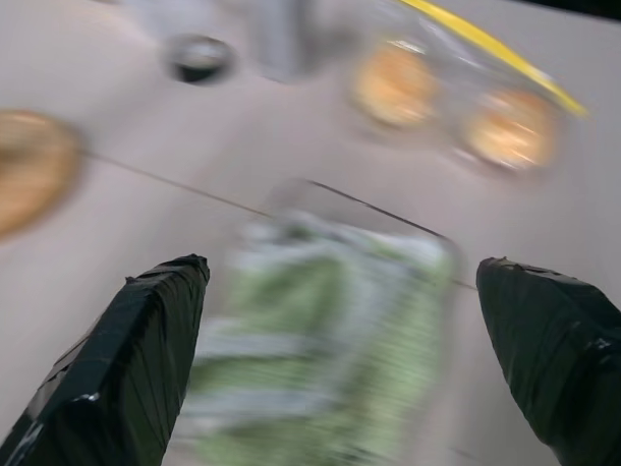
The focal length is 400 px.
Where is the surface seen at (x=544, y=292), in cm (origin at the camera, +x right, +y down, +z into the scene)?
(4.4, 1.1, 7.6)

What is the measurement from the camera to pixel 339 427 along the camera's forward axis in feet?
0.686

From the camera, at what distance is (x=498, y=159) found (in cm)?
31.2

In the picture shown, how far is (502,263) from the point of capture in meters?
0.093

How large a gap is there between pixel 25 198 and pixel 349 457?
0.266 m

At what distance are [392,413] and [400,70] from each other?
258mm

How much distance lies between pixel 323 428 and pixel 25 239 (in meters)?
0.230

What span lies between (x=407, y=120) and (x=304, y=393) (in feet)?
0.737

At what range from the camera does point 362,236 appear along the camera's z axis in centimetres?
26.9

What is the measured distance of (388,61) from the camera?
33.1 cm

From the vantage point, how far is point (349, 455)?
20.3cm

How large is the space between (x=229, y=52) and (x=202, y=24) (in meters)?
0.039

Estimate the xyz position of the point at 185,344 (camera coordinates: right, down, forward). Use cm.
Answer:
(-2.7, 2.4, 8.4)

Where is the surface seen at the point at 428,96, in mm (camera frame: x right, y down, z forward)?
(94, -110, 324)

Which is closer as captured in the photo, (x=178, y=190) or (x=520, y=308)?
(x=520, y=308)

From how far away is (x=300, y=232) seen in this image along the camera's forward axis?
0.868ft

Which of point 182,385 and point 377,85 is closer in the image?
point 182,385

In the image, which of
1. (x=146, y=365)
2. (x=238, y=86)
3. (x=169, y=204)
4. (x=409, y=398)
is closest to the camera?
(x=146, y=365)

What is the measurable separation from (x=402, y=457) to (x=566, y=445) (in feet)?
0.512

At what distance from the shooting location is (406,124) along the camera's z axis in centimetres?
33.2

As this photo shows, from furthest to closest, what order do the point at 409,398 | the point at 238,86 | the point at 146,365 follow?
the point at 238,86 > the point at 409,398 > the point at 146,365

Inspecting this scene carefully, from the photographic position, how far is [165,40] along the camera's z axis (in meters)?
0.382
